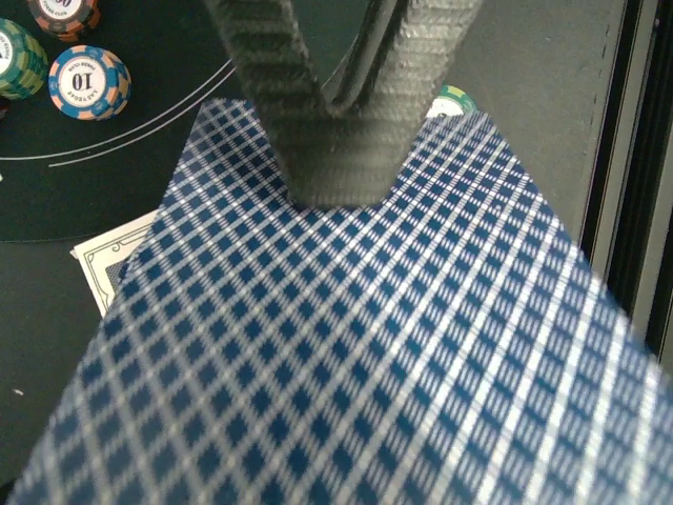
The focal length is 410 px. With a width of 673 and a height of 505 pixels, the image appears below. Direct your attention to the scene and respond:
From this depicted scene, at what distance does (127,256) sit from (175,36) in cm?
13.1

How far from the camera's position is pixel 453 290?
0.05m

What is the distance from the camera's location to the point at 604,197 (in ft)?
0.75

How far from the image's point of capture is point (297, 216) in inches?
2.67

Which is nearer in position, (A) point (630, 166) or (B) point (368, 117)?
(B) point (368, 117)

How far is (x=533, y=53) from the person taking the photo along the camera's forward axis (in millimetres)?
224

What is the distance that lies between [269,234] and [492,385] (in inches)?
1.53

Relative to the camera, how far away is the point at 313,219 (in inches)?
2.62

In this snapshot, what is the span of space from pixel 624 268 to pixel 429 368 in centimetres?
23.7

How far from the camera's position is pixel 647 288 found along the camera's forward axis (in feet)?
0.73

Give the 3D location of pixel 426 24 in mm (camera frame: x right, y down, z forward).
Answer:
(12, -32, 56)

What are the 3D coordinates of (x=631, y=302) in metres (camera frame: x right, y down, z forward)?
(0.161, 0.026, 0.224)

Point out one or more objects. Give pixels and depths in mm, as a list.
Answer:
- playing card (347, 347): 49 mm

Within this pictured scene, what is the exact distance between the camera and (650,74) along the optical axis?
0.23 m

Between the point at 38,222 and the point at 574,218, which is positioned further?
the point at 38,222

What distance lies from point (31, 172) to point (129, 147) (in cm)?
6.5

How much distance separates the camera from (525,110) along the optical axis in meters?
0.23

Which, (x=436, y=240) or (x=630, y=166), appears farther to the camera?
(x=630, y=166)
